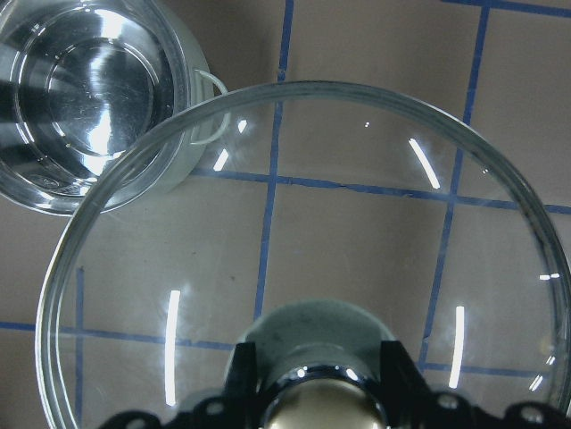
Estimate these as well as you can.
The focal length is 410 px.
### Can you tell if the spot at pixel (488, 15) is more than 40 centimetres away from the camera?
Yes

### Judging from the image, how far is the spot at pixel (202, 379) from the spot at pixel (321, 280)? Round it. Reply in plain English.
Measured in 3D, the distance from the spot at pixel (202, 379) to the spot at pixel (321, 280) is 22 centimetres.

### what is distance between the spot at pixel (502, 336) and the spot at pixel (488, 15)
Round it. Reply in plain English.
A string stretched from the spot at pixel (502, 336) to the spot at pixel (488, 15) would measure 42 centimetres.

